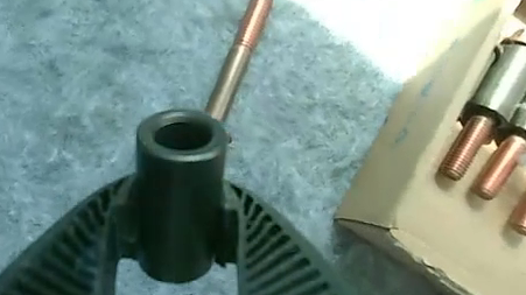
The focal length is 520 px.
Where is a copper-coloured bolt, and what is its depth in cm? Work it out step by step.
Location: (476, 134)
Edges: (448, 178), (487, 116)
Apparent size = √((487 - 448)² + (178 - 116)²) = 73 px
Real size ≈ 3.1 cm
Depth = focal length × real size / apparent size = 520 × 3.1 / 73 = 22.1 cm
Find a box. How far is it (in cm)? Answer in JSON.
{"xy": [453, 237], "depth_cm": 22.5}
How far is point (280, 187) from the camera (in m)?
0.220
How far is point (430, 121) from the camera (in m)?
0.187
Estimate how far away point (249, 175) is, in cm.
21.9
